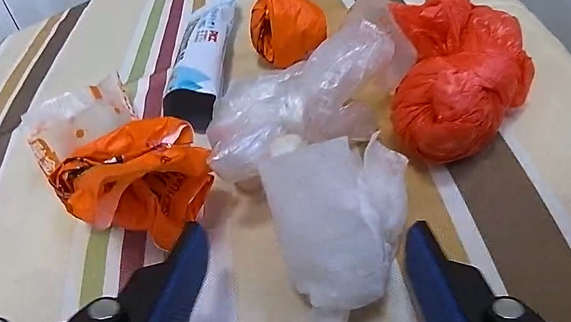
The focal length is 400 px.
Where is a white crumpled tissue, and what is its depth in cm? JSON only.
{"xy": [337, 224], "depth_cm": 11.1}
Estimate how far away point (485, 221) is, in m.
0.135
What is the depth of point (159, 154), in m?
0.125
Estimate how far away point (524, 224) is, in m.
0.130
